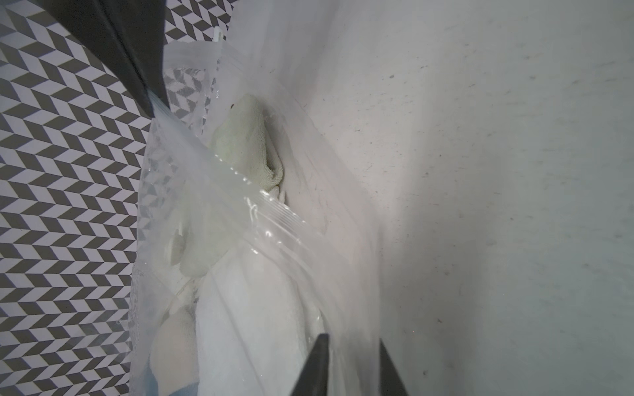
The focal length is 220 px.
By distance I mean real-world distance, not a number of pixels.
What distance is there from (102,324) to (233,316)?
0.513 meters

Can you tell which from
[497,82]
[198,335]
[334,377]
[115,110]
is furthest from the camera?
[115,110]

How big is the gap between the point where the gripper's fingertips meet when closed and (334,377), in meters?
0.068

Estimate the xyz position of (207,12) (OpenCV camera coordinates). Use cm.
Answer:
(-28.0, -41.6, 50.3)

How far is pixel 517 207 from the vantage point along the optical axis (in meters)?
0.095

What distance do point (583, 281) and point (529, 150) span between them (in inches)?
2.00

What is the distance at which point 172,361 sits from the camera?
0.862 ft

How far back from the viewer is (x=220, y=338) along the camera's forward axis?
0.207 metres

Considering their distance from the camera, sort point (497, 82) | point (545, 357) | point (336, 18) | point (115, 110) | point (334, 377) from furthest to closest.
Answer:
1. point (115, 110)
2. point (336, 18)
3. point (334, 377)
4. point (497, 82)
5. point (545, 357)

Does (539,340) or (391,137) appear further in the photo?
(391,137)

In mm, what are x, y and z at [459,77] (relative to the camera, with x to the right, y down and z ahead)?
(70, -67, 121)

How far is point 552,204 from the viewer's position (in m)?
0.088

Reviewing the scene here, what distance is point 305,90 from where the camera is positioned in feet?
0.722

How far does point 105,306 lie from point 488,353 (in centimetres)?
68.4

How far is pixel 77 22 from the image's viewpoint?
9.9 cm

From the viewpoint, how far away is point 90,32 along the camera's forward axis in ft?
0.337

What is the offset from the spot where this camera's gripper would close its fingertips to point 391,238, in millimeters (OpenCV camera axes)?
(36, -33, 37)

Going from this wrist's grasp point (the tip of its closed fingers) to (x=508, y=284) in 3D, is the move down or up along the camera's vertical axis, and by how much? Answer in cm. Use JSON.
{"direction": "up", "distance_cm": 2.0}

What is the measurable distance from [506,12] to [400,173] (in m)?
0.089

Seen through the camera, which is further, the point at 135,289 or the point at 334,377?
the point at 135,289

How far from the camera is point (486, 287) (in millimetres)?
99

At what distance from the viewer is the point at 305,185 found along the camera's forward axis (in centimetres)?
19.6

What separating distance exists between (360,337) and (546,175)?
0.400 feet

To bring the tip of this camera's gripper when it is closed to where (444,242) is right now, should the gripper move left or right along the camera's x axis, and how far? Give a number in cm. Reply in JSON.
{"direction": "right", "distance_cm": 5.7}

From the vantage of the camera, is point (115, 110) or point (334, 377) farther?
point (115, 110)

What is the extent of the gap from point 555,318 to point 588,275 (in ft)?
0.060

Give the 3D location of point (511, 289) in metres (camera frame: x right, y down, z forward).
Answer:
(0.075, 0.032, 0.092)
